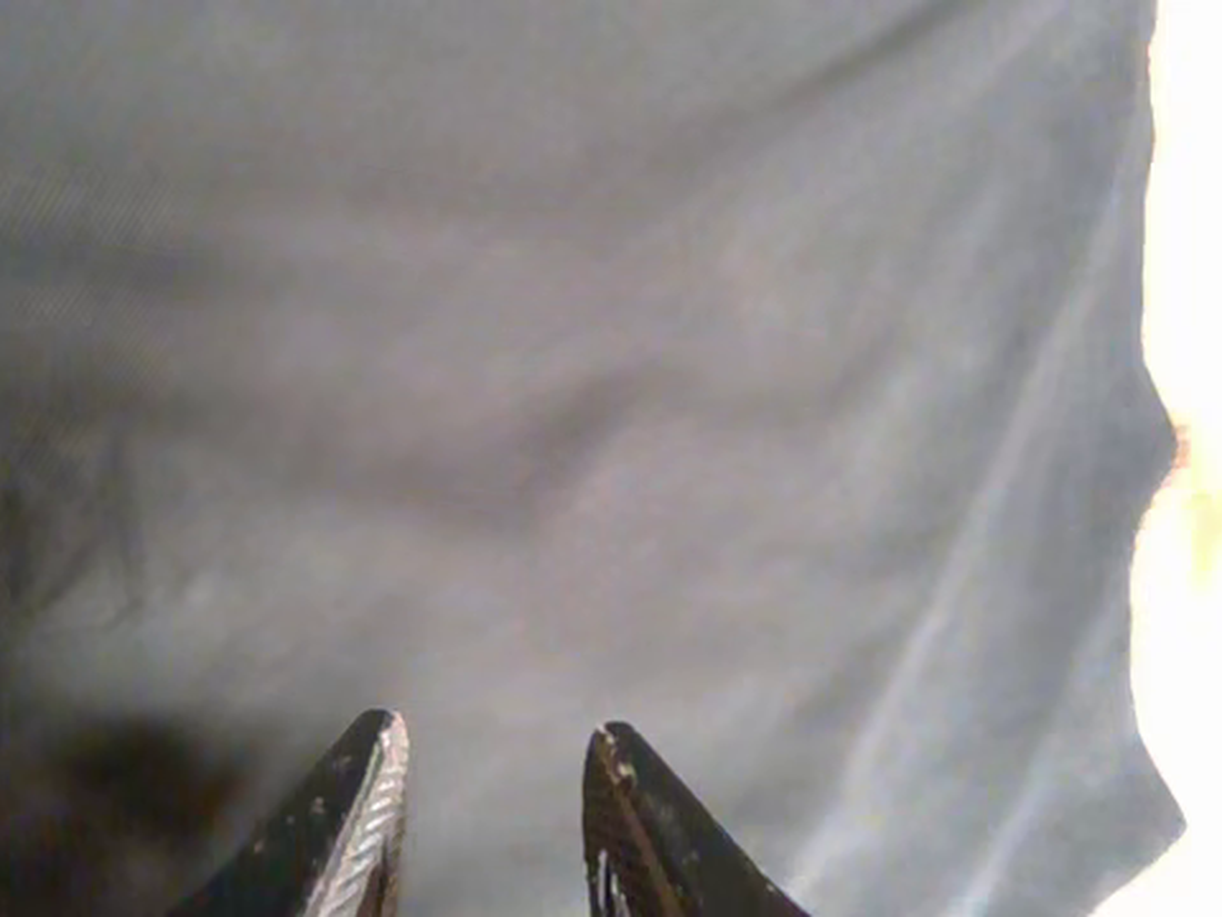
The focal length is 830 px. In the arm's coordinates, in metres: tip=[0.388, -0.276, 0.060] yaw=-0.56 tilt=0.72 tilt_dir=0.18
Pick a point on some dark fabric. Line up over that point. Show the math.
Dark fabric: at (490, 368)
Where the gripper would land: (301, 646)
Offset right in the image ≈ 0.038 m
Offset up in the image ≈ 0.054 m
Image right, in the arm's axes = (cos(yaw), sin(yaw)) = (cos(-0.56), sin(-0.56)) = (0.847, -0.531)
Image up, in the arm's axes = (-sin(yaw), cos(yaw)) = (0.531, 0.847)
Move = offset right * image right + offset up * image up = 0.038 * (0.847, -0.531) + 0.054 * (0.531, 0.847) = (0.061, 0.026) m
New position = tip + move = (0.388, -0.276) + (0.061, 0.026) = (0.449, -0.250) m
Distance to move = sqrt(0.061^2 + 0.026^2) = 0.066 m
Lined up already (within 0.02 m)? 0.066 >= 0.02, so no
